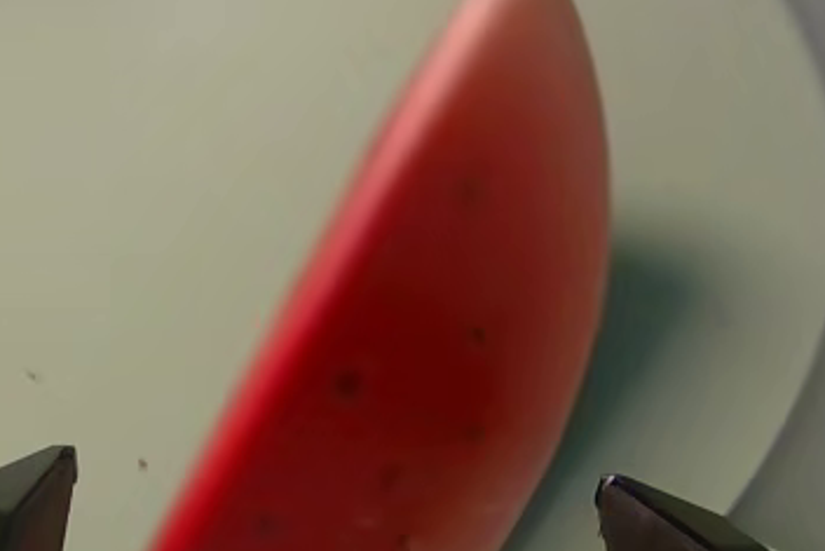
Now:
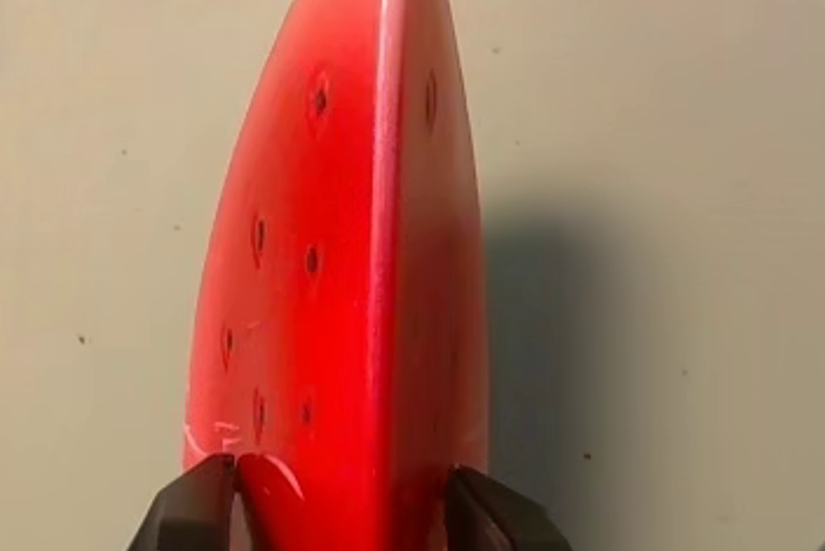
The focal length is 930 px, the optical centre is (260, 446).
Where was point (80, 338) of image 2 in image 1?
[28, 378]
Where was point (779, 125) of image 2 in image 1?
[648, 83]
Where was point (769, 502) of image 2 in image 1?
[693, 451]
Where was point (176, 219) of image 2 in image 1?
[102, 251]
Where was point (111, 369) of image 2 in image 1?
[59, 403]
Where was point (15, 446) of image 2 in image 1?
out of view
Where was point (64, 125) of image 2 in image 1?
out of view
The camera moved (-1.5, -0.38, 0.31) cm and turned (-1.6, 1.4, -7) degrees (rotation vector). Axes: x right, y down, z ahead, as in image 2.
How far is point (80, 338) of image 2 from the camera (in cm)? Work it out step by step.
Same point in image 1: (28, 378)
Lens distortion: small
Without the rotation = (28, 378) rotated by (1.6, -1.4, 7) degrees = (15, 322)
Shift in x = 15 − 80 = -65 px
Pixels from centre = 15 − 260 = -245 px
Depth = (focal length × move right − pixels from centre × move ahead) / shift = (930 × (-1.5) − (-245) × 0.31) / (-65) = (-1395 − (-75.95)) / (-65) = -1319.05 / (-65) = 20.3 cm
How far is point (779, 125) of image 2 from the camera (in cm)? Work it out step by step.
Same point in image 1: (648, 83)
Lens distortion: small
Without the rotation = (648, 83) rotated by (1.6, -1.4, 7) degrees = (668, 106)
Shift in x = 668 − 779 = -111 px
Pixels from centre = 668 − 260 = 408 px
Depth = (focal length × move right − pixels from centre × move ahead) / shift = (930 × (-1.5) − 408 × 0.31) / (-111) = (-1395 − 126.48) / (-111) = -1521.48 / (-111) = 13.7 cm
